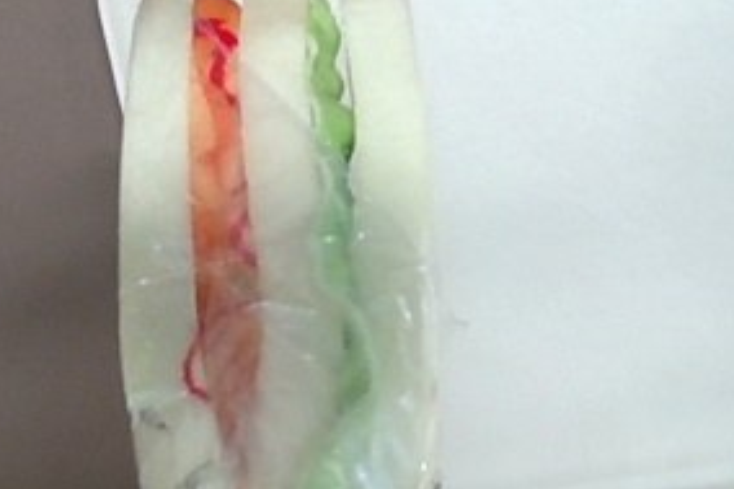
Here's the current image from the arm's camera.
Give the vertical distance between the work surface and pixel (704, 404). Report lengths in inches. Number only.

0.0

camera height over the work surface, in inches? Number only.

15.3

